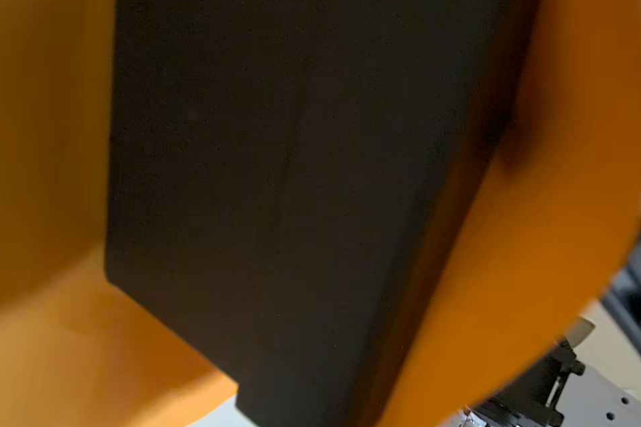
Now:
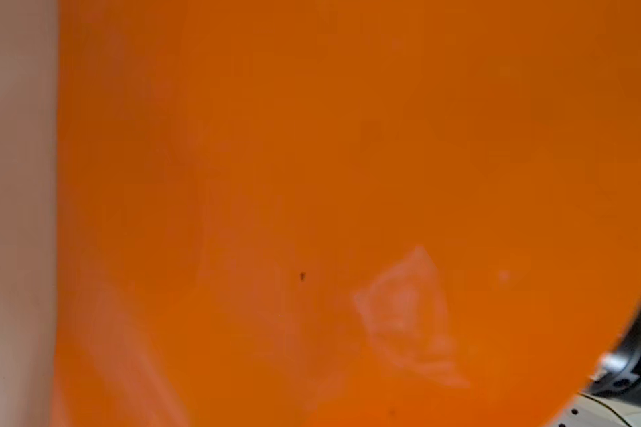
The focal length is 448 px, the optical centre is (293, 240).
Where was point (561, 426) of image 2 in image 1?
[609, 415]
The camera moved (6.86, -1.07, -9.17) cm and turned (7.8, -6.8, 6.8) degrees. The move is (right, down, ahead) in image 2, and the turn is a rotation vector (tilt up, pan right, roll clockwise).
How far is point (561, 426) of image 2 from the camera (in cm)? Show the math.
In image 1: (609, 415)
Lens distortion: small, but non-square pixels can throw off triangulation
Depth ~ 40.1 cm
